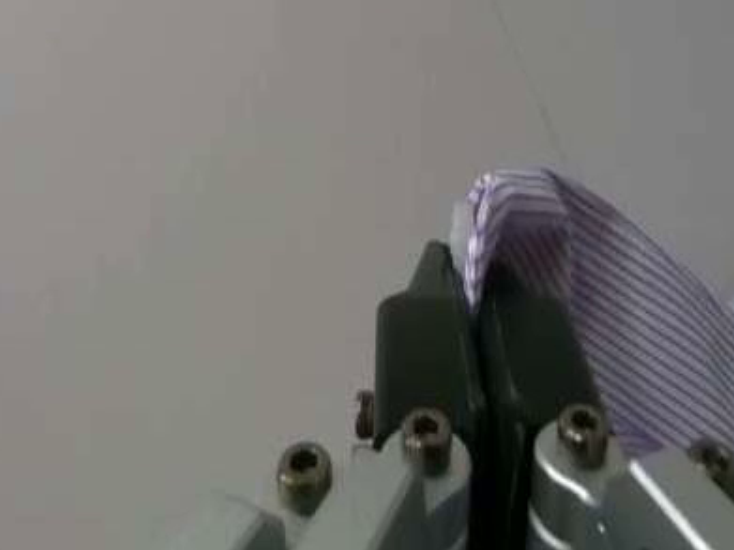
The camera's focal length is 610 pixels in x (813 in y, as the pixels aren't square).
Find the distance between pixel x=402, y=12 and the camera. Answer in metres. 0.502 meters
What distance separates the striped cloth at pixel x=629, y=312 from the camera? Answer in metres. 0.159 meters
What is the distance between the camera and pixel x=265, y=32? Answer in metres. 0.513 meters
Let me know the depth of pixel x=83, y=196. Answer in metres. 0.542 meters
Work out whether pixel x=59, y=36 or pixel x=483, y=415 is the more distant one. pixel x=59, y=36
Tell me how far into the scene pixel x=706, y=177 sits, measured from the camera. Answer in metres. 0.506 meters
